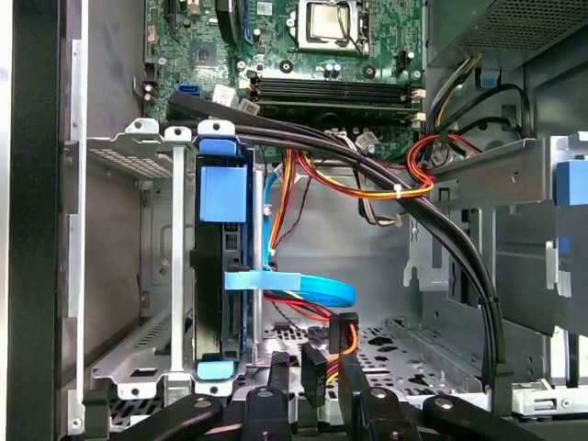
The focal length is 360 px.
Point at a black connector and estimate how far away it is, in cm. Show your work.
Location: (311, 372)
Edges: (313, 347), (313, 408)
Size in the image = 408 - 347 = 61 px
True size ≈ 2.7 cm
Distance from the camera = focal length × true size / size in the image = 360 × 2.7 / 61 = 15.9 cm
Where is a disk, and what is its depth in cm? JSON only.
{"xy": [221, 277], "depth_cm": 17.6}
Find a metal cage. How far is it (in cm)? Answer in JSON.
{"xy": [178, 266], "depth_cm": 17.3}
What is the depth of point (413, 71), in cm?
33.0
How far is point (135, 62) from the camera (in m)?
0.29
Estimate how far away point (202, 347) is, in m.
0.17
